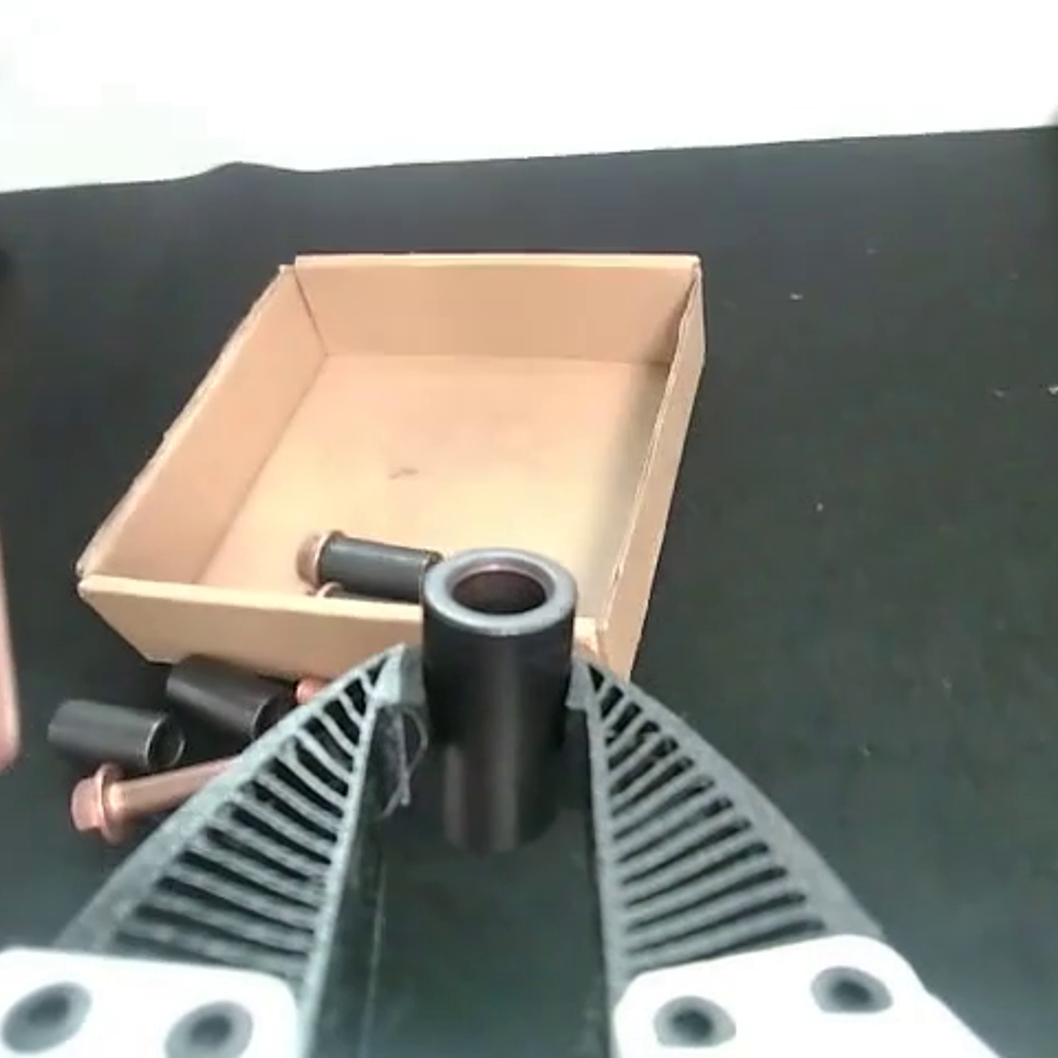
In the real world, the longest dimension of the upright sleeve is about 42mm.
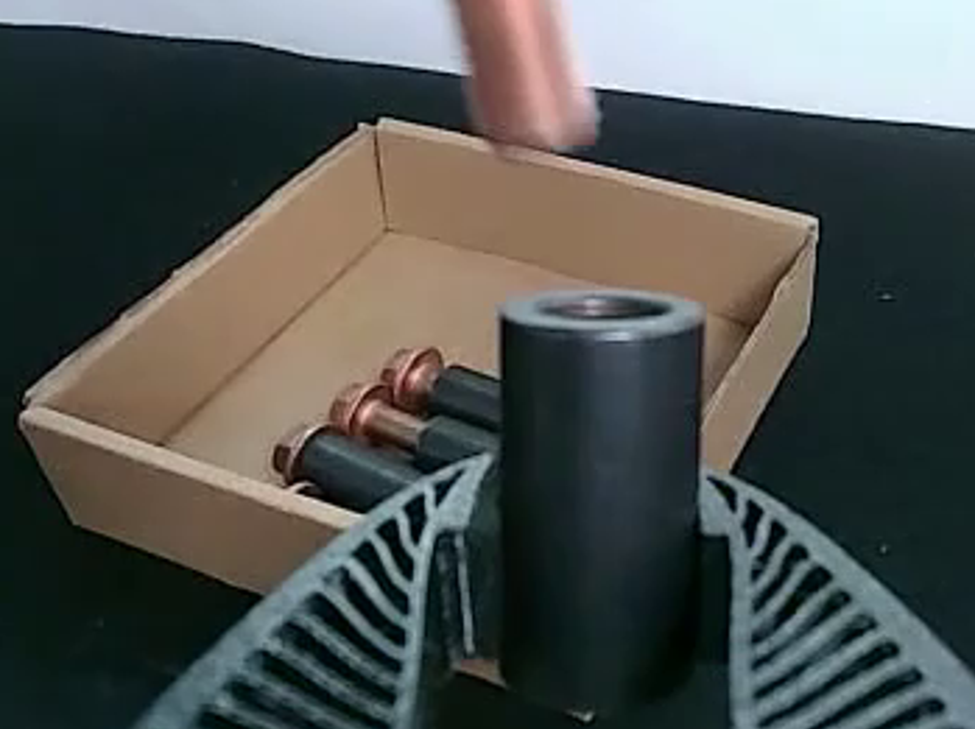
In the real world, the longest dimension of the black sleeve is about 42mm.
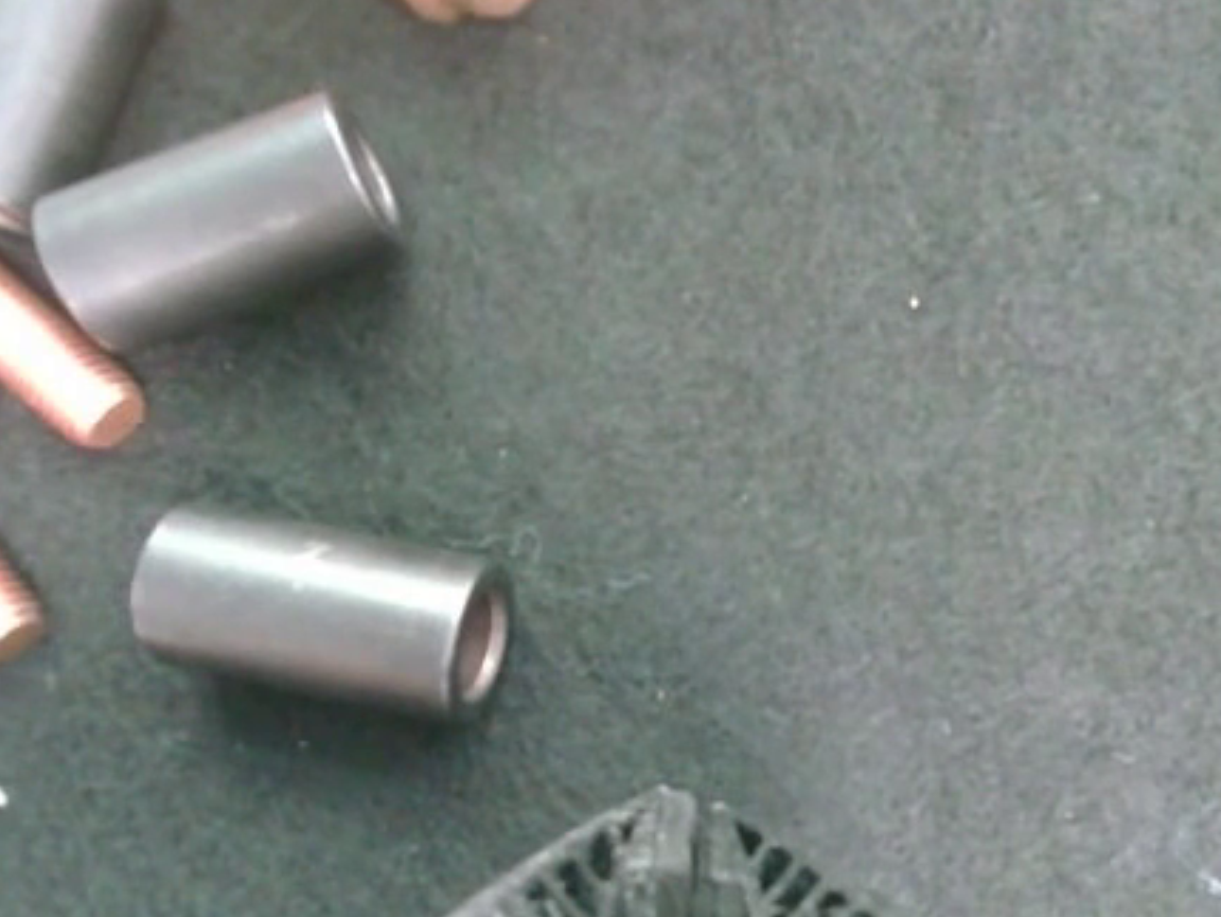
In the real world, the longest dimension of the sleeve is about 39mm.
